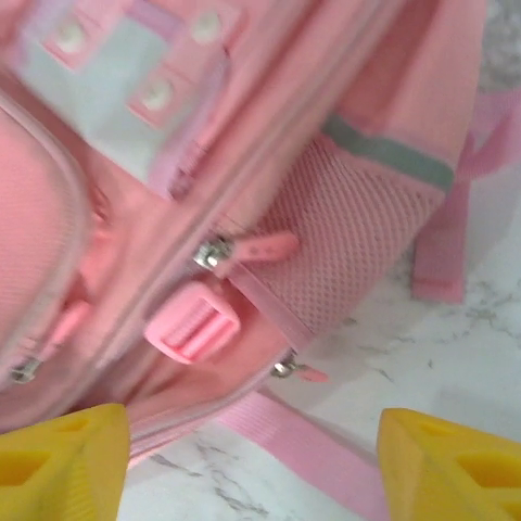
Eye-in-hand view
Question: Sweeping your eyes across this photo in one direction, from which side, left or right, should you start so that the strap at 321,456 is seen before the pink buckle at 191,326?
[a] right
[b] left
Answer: [a] right

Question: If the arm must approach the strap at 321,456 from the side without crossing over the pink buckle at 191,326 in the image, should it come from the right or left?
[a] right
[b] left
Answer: [a] right

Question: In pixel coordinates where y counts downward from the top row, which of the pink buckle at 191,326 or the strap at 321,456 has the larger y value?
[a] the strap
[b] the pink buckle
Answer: [a] the strap

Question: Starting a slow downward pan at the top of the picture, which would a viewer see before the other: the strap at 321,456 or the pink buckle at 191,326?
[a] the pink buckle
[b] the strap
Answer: [a] the pink buckle

